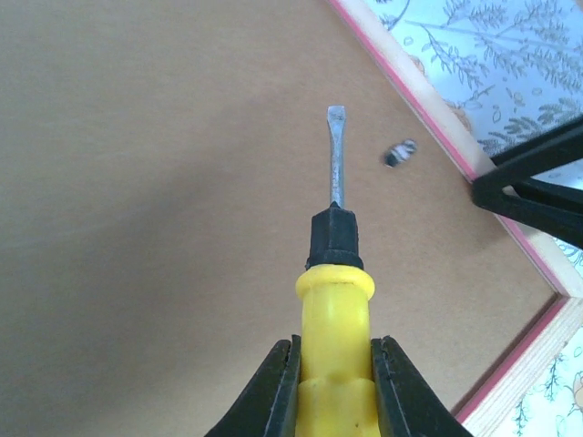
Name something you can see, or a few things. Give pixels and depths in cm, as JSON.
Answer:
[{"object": "yellow-handled flat screwdriver", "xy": [335, 300], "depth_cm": 8.7}]

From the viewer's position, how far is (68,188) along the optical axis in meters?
0.174

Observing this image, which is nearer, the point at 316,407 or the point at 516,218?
the point at 316,407

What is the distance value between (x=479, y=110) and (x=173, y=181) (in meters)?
0.179

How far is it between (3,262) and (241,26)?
151 mm

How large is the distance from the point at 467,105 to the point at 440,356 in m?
0.146

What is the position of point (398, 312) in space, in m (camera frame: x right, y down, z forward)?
(0.051, 0.045, 0.183)

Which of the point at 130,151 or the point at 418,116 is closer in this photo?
the point at 130,151

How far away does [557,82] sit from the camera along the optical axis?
24.3 cm

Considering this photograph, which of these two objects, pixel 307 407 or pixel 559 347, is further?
pixel 559 347

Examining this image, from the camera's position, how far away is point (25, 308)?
162 mm

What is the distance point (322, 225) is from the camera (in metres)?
0.102

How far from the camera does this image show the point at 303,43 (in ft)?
0.680

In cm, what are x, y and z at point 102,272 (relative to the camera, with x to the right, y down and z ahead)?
(-7.7, 2.2, 16.8)

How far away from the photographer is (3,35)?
185 mm

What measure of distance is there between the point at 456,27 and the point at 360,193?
0.137 metres

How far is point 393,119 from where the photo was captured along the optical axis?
0.671 feet

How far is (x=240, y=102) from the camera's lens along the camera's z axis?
0.637 ft
